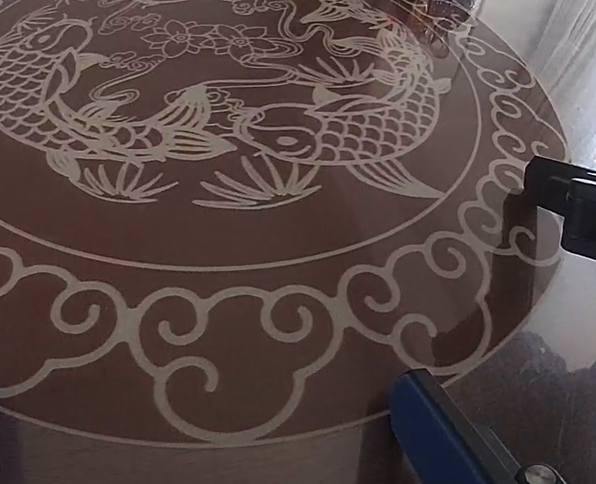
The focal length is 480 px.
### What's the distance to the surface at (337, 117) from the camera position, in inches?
7.1 in

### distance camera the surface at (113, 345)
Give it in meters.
0.114 m

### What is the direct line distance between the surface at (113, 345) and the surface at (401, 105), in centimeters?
14.8 cm

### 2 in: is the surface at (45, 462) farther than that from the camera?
yes

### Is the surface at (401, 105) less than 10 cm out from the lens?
no

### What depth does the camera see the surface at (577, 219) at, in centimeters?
11.8 cm

